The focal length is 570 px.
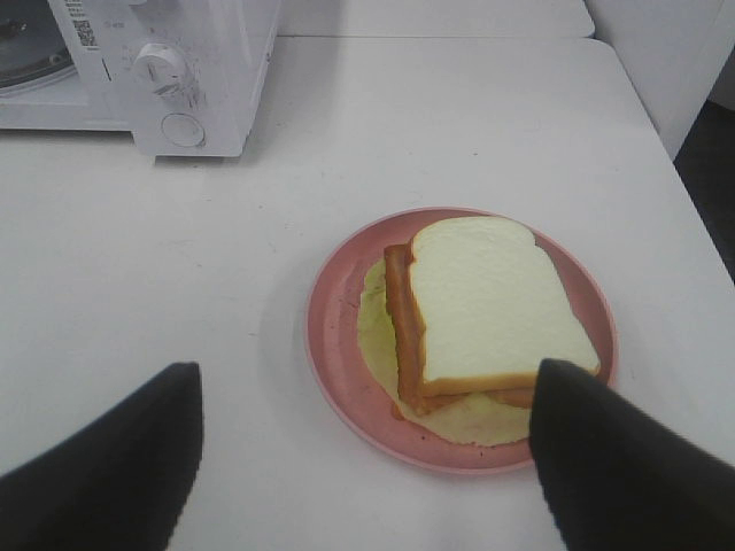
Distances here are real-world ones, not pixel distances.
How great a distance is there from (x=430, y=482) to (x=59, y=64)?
49.3 cm

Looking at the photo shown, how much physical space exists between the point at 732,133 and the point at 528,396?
1509 millimetres

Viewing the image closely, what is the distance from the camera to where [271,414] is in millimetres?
372

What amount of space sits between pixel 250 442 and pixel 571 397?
0.966ft

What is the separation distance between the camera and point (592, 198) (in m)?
0.509

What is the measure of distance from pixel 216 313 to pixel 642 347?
30.6cm

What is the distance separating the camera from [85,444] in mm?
84

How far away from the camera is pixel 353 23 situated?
71.4cm

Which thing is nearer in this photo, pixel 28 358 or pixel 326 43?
pixel 28 358

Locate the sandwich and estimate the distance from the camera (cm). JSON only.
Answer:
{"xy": [488, 311], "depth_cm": 36.6}

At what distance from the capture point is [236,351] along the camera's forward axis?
404mm

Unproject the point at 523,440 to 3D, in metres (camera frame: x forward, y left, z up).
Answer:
(0.351, -0.095, -0.113)

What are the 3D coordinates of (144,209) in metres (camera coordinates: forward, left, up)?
(0.500, 0.193, 0.038)

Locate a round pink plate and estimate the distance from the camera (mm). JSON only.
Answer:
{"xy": [334, 346], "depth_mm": 394}

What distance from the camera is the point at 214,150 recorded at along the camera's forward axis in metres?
0.516

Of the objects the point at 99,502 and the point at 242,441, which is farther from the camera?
the point at 242,441

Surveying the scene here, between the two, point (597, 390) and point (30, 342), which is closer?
point (597, 390)

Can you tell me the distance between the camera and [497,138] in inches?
22.29

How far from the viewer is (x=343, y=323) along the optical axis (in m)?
0.405
